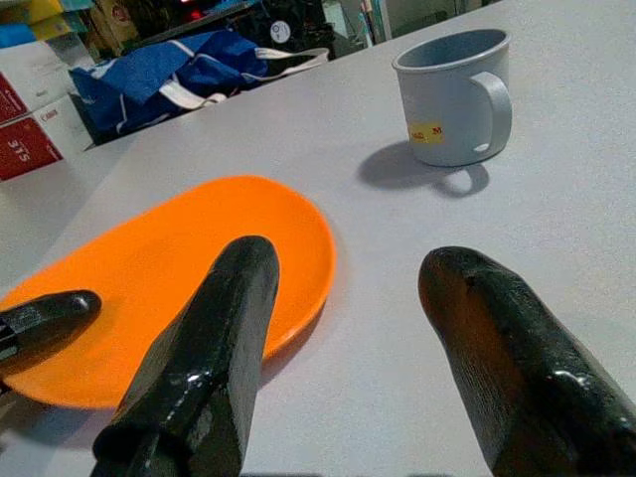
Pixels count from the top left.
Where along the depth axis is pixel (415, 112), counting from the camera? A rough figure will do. 29 cm
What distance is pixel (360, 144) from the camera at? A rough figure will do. 38 cm
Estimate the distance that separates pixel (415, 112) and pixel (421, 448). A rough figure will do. 22 cm
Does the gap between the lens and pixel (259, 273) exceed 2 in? yes
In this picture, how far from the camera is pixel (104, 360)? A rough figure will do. 23 cm
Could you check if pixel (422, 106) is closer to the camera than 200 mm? no
